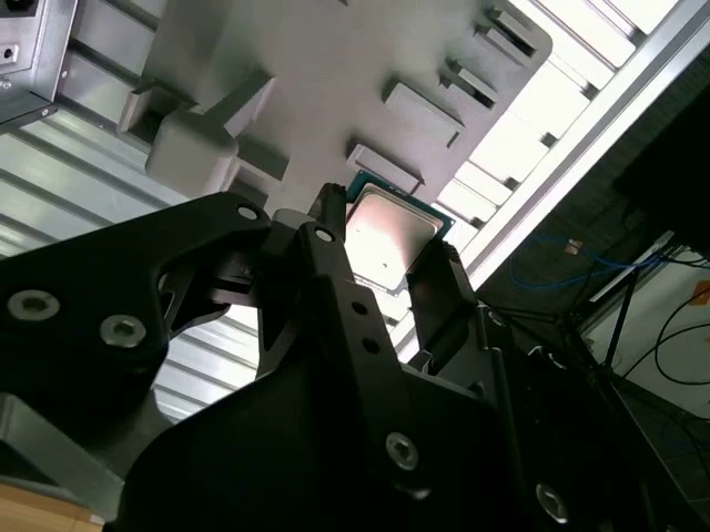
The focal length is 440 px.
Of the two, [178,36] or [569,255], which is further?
[569,255]

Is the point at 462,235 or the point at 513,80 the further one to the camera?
the point at 462,235

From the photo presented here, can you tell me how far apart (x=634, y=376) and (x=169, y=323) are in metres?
1.72

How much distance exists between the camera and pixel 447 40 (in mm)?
275

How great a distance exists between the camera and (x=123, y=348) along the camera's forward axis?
0.06 m

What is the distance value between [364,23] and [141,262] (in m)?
0.25

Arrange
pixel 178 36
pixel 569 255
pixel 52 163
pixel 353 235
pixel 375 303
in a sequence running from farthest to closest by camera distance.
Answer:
pixel 569 255 → pixel 52 163 → pixel 178 36 → pixel 353 235 → pixel 375 303

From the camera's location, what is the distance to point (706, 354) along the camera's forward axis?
4.572ft

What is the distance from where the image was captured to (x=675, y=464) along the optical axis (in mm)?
1763

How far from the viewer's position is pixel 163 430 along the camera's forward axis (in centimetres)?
6.6

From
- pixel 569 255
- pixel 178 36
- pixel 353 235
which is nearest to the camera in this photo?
pixel 353 235

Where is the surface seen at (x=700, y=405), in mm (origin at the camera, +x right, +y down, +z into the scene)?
(1230, 504, 1541)

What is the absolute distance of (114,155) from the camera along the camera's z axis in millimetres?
323

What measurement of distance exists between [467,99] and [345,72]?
8.1 centimetres

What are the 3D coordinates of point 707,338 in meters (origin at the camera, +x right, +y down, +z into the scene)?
(1.104, 0.235, 1.357)

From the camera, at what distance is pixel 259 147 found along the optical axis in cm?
31.1

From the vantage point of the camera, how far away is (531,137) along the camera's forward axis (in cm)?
31.6

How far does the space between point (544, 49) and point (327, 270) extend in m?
0.25

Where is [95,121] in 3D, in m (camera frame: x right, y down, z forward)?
(-0.184, -0.101, 0.310)

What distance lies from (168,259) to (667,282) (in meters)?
1.48

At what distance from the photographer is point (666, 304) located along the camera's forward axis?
4.200 feet

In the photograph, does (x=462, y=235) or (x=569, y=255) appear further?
(x=569, y=255)

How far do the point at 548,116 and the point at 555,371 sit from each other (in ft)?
0.83
